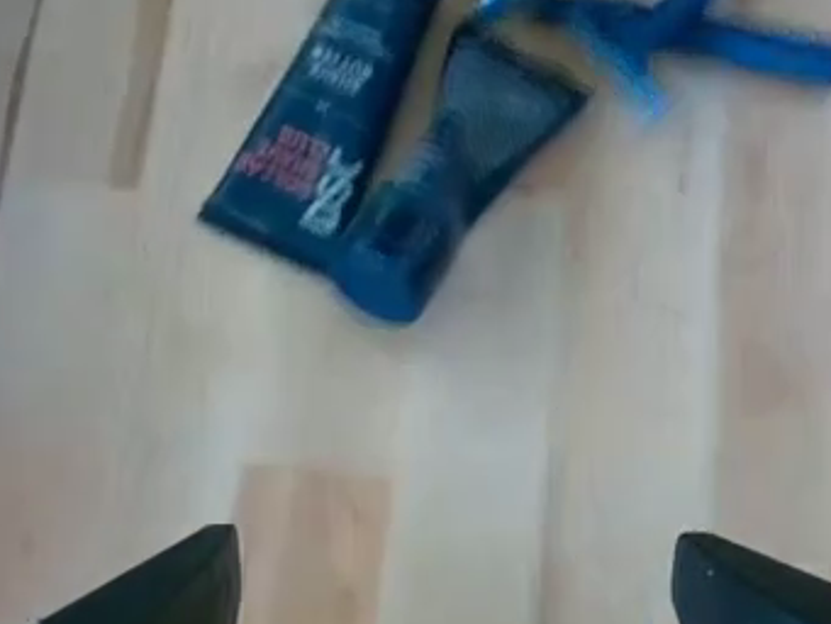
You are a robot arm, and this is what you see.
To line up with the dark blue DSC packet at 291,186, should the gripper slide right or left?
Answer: left
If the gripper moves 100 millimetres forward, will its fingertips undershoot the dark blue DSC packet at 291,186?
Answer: yep
